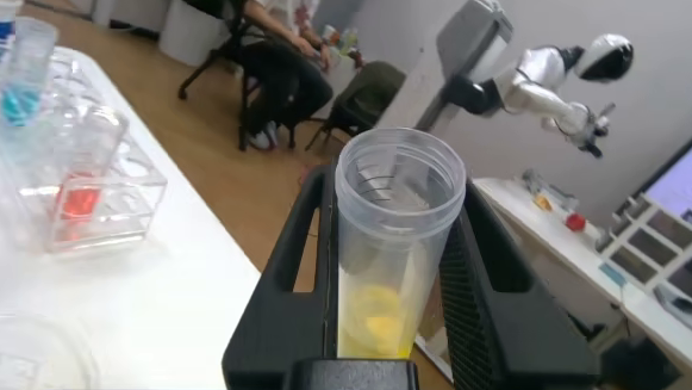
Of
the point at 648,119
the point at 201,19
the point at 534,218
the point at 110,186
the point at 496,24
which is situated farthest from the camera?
the point at 201,19

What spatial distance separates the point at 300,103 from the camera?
2368mm

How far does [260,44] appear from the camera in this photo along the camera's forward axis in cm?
218.2

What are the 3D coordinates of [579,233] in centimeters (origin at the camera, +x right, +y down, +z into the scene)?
(102.7, 16.8, 166.5)

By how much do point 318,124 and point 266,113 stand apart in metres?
1.247

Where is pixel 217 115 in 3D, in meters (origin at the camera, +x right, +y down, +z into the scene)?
(-0.823, -0.511, 2.491)

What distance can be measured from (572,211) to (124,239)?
2208 millimetres

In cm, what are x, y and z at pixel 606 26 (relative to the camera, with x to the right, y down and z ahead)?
(174.0, -111.9, 250.1)

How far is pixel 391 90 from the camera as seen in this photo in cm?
278.6

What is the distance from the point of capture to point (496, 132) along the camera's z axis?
2987mm

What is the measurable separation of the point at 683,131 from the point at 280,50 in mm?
2491

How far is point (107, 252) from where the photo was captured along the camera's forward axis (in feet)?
1.162

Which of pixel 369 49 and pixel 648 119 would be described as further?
pixel 369 49

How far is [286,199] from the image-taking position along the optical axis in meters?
2.062

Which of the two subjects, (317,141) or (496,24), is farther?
(317,141)

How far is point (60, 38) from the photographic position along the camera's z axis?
2.216 metres

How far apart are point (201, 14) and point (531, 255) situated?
258.3cm

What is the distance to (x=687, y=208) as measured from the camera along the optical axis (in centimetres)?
208.4

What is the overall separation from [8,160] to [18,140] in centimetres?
3.8

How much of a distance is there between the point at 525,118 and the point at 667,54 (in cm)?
89.2

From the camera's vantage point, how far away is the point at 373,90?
9.236 ft

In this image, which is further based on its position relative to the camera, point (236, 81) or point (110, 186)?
point (236, 81)

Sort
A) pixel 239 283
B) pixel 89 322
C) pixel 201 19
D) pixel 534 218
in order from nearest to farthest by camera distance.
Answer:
pixel 89 322 → pixel 239 283 → pixel 534 218 → pixel 201 19
